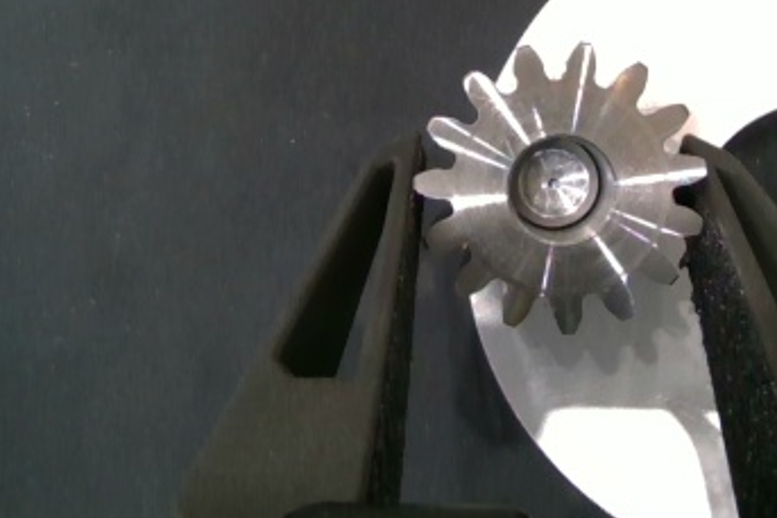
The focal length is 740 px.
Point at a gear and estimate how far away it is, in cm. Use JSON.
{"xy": [565, 175], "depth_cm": 10.9}
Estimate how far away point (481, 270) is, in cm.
10.9
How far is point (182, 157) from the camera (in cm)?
15.1
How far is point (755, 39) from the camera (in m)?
0.14
